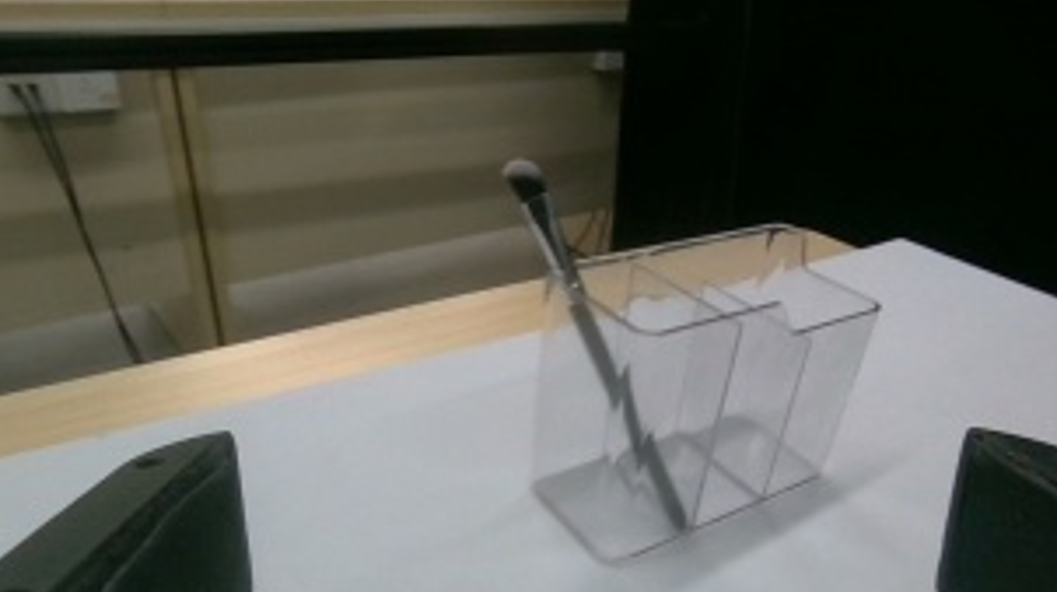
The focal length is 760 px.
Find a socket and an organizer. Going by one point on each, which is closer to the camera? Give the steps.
Socket: at (99, 96), depth ≈ 115.8 cm
Organizer: at (701, 345), depth ≈ 25.1 cm
Compare the depths: 25.1 < 115.8
Closer: organizer
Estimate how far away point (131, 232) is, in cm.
129.1
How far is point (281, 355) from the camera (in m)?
0.452
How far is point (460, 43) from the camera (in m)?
1.071
